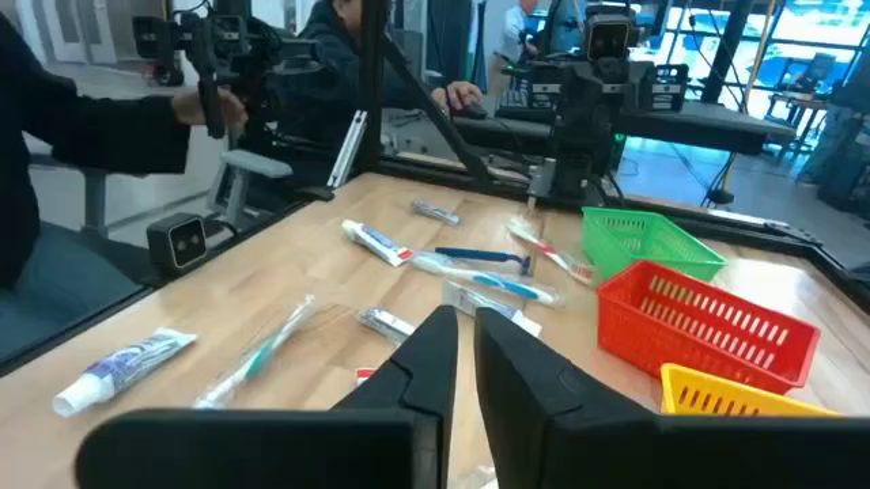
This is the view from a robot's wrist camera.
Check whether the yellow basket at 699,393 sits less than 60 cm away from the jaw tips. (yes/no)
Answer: Yes.
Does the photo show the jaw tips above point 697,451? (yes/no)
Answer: Yes.
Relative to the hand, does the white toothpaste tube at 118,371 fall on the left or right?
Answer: left
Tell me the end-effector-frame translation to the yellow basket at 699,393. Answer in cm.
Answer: 17 right / 14 down / 14 forward
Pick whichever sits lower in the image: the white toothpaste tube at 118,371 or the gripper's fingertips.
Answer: The white toothpaste tube at 118,371.
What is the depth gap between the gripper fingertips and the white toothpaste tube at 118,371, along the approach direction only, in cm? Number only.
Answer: 15
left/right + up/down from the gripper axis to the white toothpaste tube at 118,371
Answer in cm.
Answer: 22 left / 12 down
